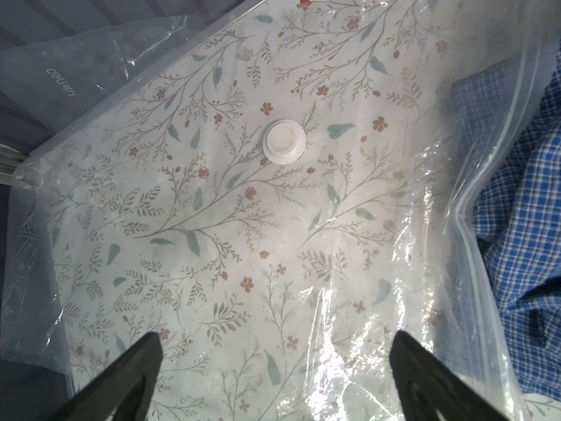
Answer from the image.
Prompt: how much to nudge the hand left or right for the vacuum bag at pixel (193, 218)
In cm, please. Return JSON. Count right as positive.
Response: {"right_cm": -10.9}

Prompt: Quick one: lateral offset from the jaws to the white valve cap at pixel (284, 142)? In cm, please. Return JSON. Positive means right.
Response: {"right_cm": 1.3}

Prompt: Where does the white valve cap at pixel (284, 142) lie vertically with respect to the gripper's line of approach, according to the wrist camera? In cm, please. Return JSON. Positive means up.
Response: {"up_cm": 2.3}

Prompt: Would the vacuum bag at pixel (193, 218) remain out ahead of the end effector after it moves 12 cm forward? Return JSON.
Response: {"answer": true}

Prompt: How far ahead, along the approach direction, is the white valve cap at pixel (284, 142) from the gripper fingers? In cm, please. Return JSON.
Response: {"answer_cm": 24.1}

